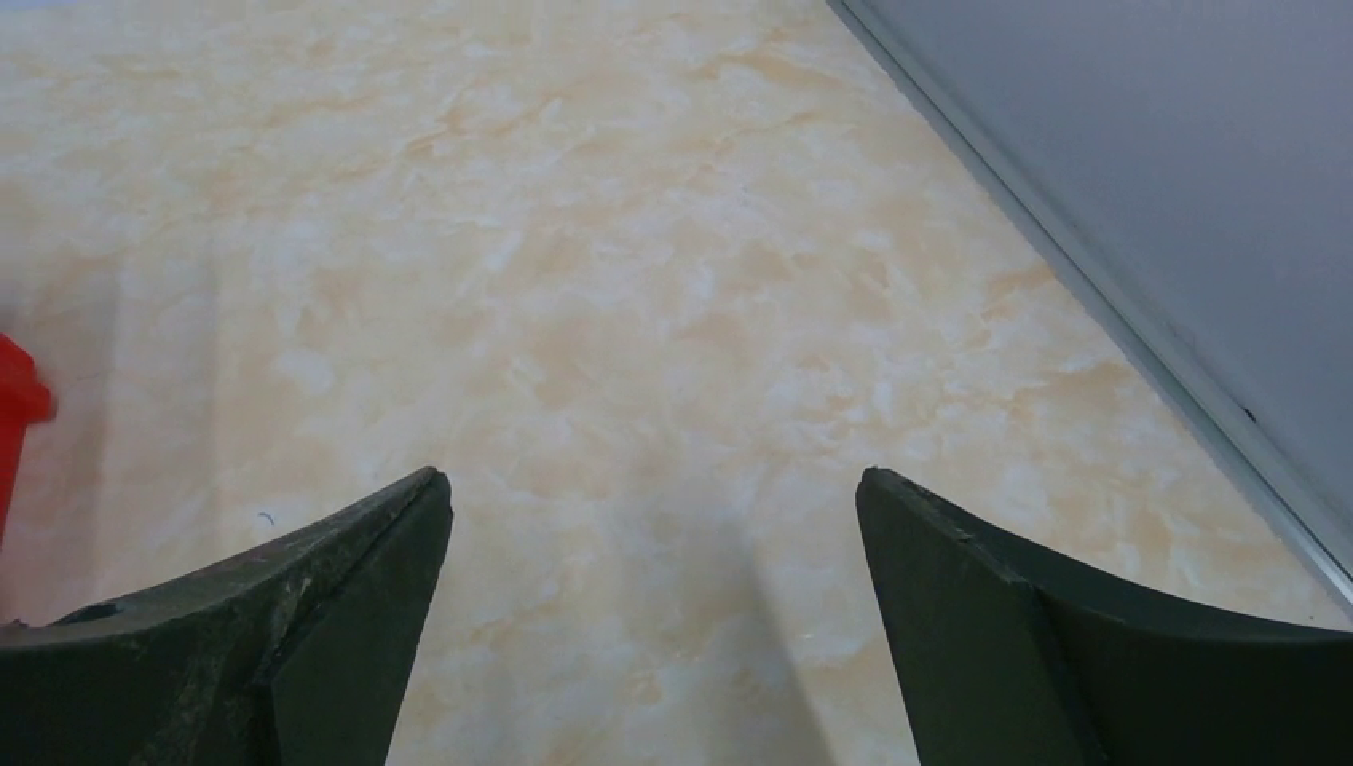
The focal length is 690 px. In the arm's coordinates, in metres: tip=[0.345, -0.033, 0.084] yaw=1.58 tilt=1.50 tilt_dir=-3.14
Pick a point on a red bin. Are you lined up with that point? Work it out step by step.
Red bin: at (13, 399)
Where the gripper would land if it went straight down: (660, 597)
Gap right in the image: about -0.209 m
Gap up in the image: about 0.057 m
Image right, in the arm's axes = (cos(yaw), sin(yaw)) = (cos(1.58), sin(1.58)) = (-0.009, 1.000)
Image up, in the arm's axes = (-sin(yaw), cos(yaw)) = (-1.000, -0.009)
Move = gap right * image right + gap up * image up = -0.209 * (-0.009, 1.000) + 0.057 * (-1.000, -0.009) = (-0.055, -0.210) m
Target = tip + move = (0.345, -0.033) + (-0.055, -0.210) = (0.290, -0.243) m
Distance to move = sqrt((-0.055)^2 + (-0.210)^2) = 0.217 m
Lined up (within 0.02 m)? 0.217 >= 0.02, so no
